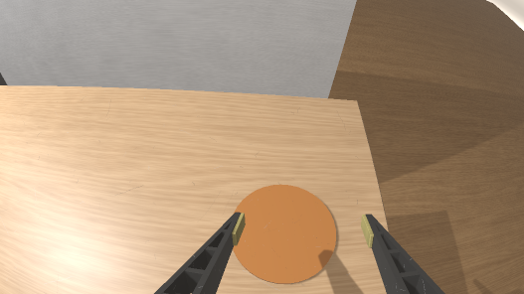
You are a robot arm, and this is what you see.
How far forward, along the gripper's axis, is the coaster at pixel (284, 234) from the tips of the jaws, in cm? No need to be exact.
Roughly 6 cm.
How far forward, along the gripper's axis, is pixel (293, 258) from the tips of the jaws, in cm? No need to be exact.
Roughly 5 cm.
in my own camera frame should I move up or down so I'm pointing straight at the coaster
Down in the wrist-cam view.
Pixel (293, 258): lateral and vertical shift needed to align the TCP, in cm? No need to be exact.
Shift it 1 cm to the left and 7 cm down.
